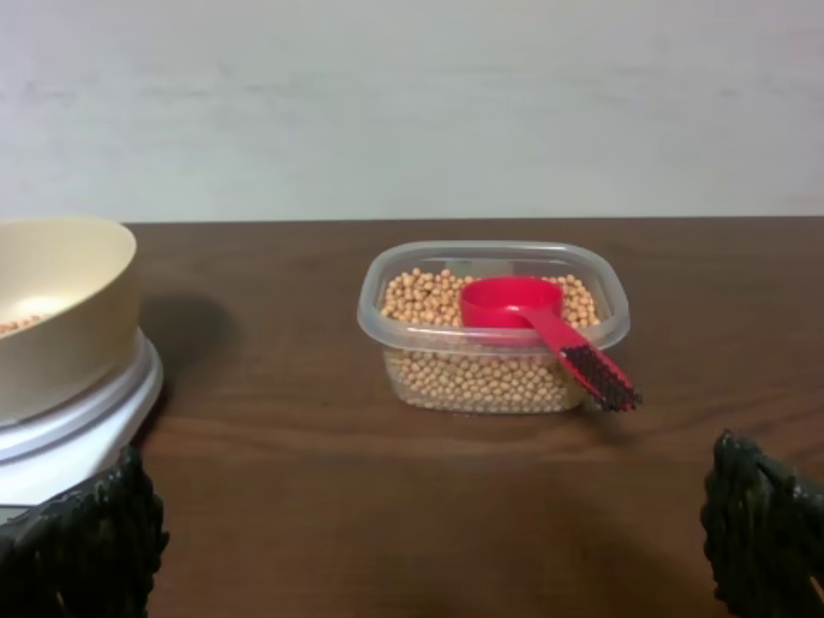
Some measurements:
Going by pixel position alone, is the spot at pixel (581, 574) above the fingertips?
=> No.
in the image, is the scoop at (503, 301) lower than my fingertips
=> No.
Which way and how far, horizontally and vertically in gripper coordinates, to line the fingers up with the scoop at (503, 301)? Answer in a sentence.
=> The gripper should go 2.0 in right and 2.9 in down.
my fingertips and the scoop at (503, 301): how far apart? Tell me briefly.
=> Something like 10.7 in.
